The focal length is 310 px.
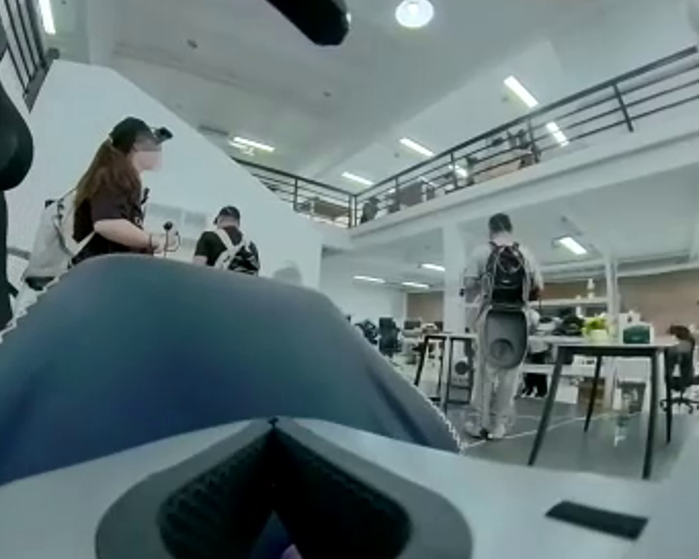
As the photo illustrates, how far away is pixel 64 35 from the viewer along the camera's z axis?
2.764 m

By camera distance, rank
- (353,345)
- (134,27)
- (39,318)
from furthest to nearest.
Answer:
(134,27) → (353,345) → (39,318)

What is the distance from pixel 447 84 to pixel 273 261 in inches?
171.71

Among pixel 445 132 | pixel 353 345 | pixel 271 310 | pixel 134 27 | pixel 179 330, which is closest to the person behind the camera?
pixel 179 330

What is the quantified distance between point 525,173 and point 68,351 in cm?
415.2

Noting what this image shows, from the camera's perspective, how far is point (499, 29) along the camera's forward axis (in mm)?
3760

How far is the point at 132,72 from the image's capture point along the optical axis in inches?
170.85

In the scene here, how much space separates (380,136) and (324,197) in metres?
1.884

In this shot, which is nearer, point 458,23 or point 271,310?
point 271,310

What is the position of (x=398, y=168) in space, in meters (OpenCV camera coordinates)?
(1.311, -2.792, 7.764)

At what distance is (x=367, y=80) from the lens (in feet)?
16.712

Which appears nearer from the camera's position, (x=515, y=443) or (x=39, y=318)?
(x=39, y=318)

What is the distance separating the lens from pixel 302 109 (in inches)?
231.96

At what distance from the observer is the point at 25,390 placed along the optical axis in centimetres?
7.7

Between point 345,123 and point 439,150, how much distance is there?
2313 mm

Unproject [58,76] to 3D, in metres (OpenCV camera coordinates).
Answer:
(-2.898, -2.209, 1.937)

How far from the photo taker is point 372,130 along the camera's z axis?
6.243 m

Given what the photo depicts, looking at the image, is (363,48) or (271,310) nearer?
(271,310)

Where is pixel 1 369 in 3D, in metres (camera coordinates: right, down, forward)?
(-0.136, 0.039, 0.072)

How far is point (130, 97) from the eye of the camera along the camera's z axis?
2.449 m

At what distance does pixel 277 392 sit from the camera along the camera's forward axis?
0.615 ft

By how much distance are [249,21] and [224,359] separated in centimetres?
572.9

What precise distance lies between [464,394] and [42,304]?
3656mm
